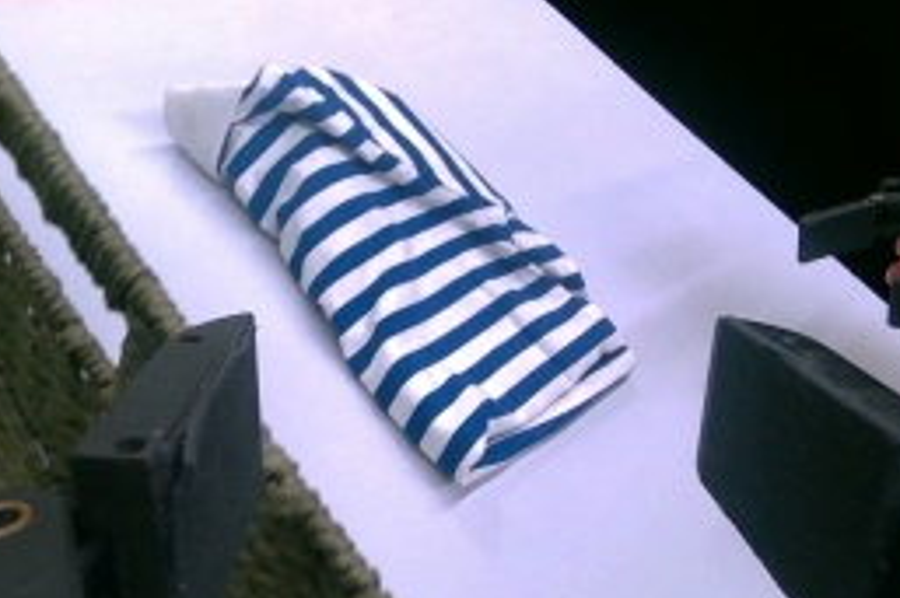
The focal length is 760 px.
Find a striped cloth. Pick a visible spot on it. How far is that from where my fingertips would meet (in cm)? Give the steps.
Where the fingertips would meet: pixel (474, 374), depth ~ 11.2 cm
Striped cloth: pixel (485, 351), depth ~ 34.4 cm
Ahead = object depth - fingertip depth = 34.4 - 11.2 = 23.2 cm
Right of the fingertips ~ 2.6 cm
Down from the fingertips ~ -0.6 cm
Distance = sqrt(ahead**2 + right**2 + down**2) = sqrt(23.2**2 + 2.6**2 + (-0.6)**2) = 23.4 cm
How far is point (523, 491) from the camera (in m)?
0.318
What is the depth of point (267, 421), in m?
0.289
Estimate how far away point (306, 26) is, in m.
0.474
